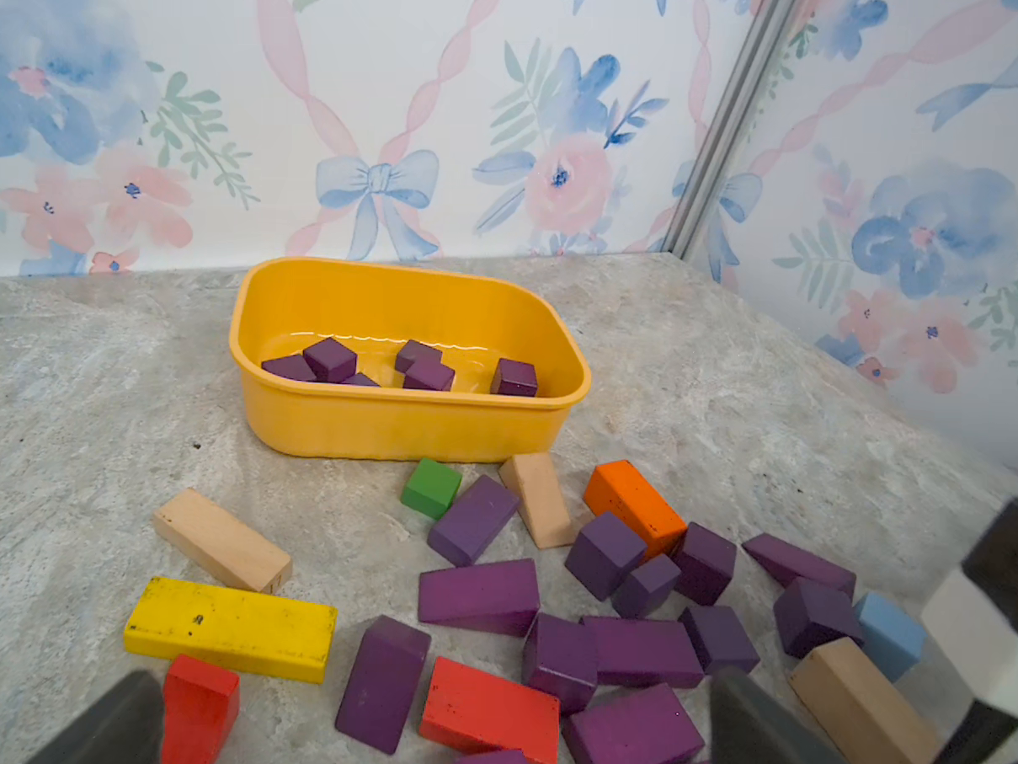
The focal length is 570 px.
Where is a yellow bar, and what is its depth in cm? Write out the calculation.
Position in the image: (250, 632)
Opposite edges: (132, 612), (330, 645)
Apparent size = √((330 − 132)² + (645 − 612)²) = 201 px
Actual size ≈ 9.0 cm
Distance = focal length × actual size ÷ apparent size = 570 × 9.0 ÷ 201 = 25.5 cm
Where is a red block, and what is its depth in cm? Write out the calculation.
Position in the image: (486, 713)
Opposite edges: (428, 697), (558, 742)
Apparent size = √((558 − 428)² + (742 − 697)²) = 138 px
Actual size ≈ 6.0 cm
Distance = focal length × actual size ÷ apparent size = 570 × 6.0 ÷ 138 = 24.8 cm
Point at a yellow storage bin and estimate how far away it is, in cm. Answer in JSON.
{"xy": [374, 306], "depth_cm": 47.3}
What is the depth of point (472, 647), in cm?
29.1
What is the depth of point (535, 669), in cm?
26.0
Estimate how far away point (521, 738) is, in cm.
24.6
